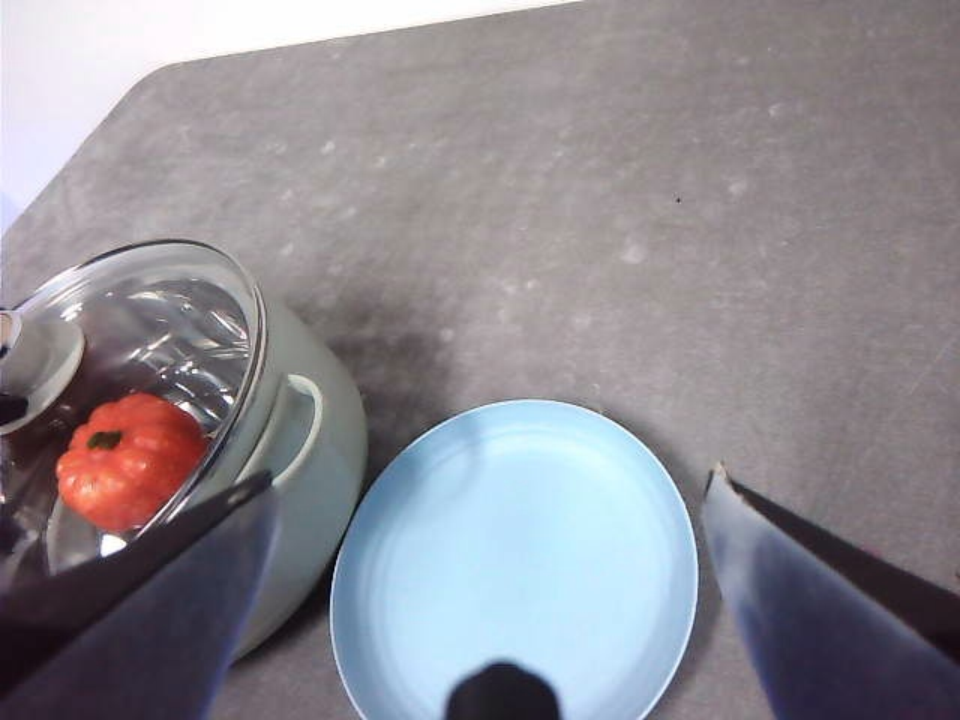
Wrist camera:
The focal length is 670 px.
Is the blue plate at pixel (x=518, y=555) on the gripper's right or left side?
right

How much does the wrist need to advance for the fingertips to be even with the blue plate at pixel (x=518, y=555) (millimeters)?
~200 millimeters

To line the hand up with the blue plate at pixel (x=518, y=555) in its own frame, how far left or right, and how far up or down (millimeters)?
right: 15 millimeters, down: 170 millimeters

